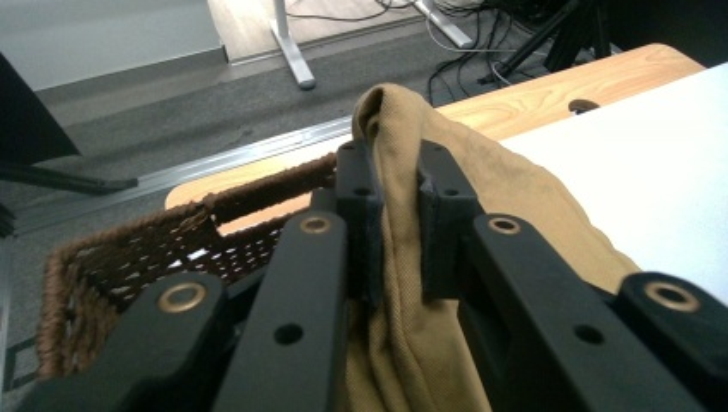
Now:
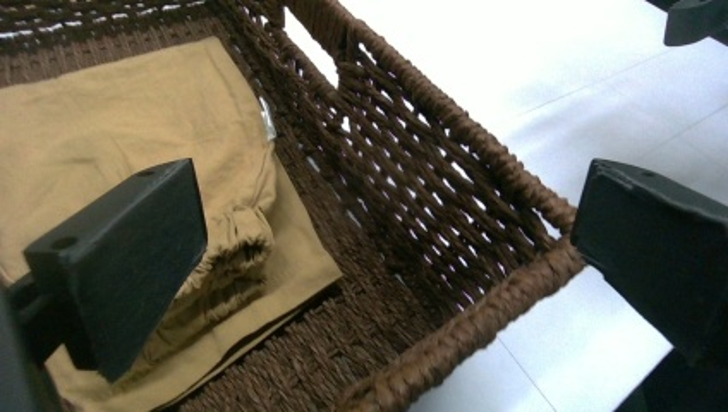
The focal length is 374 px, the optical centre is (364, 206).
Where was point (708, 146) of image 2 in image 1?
out of view
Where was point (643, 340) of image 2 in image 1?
out of view
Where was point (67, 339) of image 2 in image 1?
on the gripper
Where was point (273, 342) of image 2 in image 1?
out of view
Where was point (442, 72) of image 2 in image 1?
hidden
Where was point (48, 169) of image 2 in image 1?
out of view
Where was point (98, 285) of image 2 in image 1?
on the gripper
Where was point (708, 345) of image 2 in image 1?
on the gripper
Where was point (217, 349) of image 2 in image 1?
out of view
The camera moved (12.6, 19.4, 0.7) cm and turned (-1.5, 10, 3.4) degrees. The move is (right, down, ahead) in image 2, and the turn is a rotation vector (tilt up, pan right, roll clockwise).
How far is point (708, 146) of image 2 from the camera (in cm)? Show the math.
In image 1: out of view, so can't triangulate
Depth by eye ≈ 35.9 cm
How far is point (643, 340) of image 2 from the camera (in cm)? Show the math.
In image 1: out of view, so can't triangulate
Depth by eye ≈ 23.3 cm
